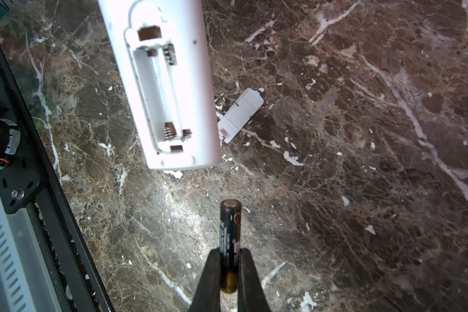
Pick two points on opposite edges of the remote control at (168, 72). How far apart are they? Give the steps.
Real size: about 4.8 cm
Edges: (122, 80), (209, 66)
Apparent size = sqrt((209 - 122)^2 + (80 - 66)^2) = 88 px
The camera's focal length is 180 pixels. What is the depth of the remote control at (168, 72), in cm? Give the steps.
Distance = focal length * real size / apparent size = 180 * 4.8 / 88 = 9.8 cm
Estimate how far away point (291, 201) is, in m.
0.18
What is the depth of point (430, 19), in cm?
17.6
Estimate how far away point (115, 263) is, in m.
0.21
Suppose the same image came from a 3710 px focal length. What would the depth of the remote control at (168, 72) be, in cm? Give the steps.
Distance = focal length * real size / apparent size = 3710 * 4.8 / 88 = 202.4 cm
